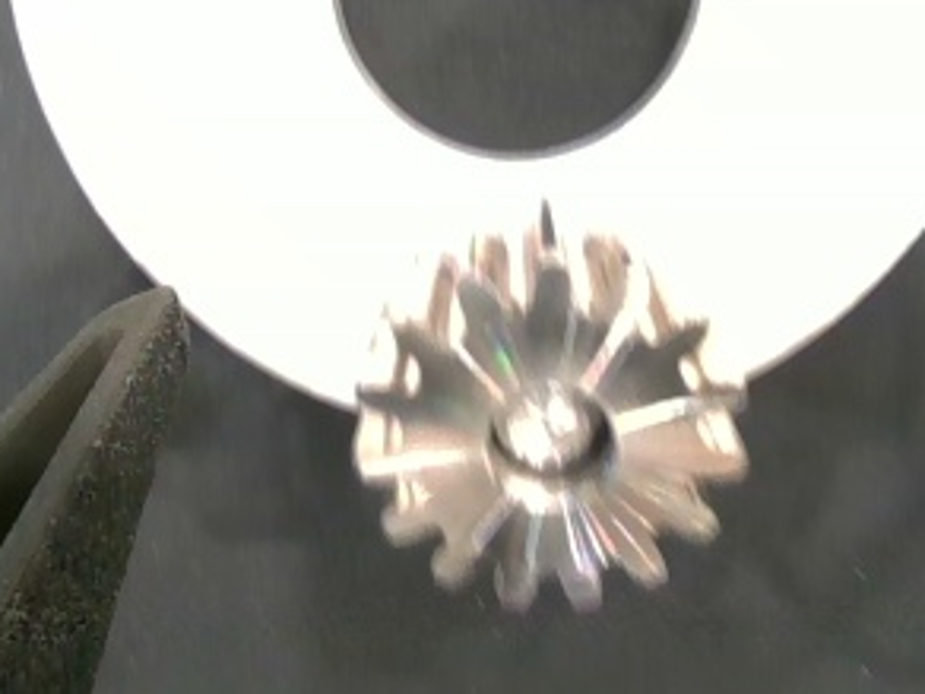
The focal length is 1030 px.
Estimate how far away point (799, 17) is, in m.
0.144
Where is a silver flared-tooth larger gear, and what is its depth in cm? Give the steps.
Position in the image: (546, 423)
Edges: (441, 544), (663, 305)
Size in the image = √((663 - 441)² + (544 - 305)²) = 326 px
Real size ≈ 3.7 cm
Depth = focal length · real size / size in the image = 1030 · 3.7 / 326 = 11.7 cm
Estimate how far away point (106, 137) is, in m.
0.151
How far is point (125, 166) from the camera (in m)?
0.153
